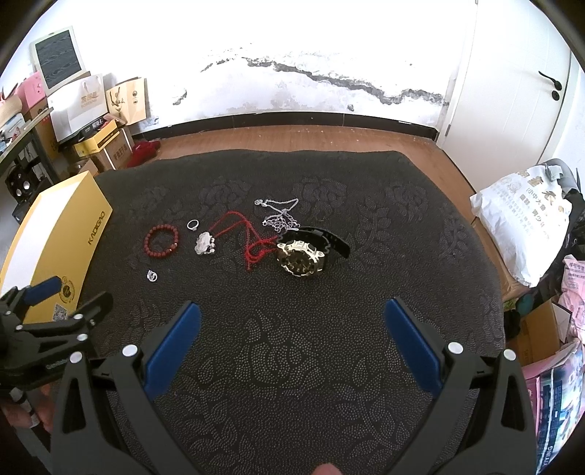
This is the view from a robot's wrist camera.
The range from the camera to the small silver charm at 152,276 is 27 cm.
Measured from the camera, the surface at 203,111 sits behind the surface at 317,402 by 115 cm.
From the camera's viewpoint, the farther of the surface at 278,177 and the surface at 250,304 is the surface at 278,177.
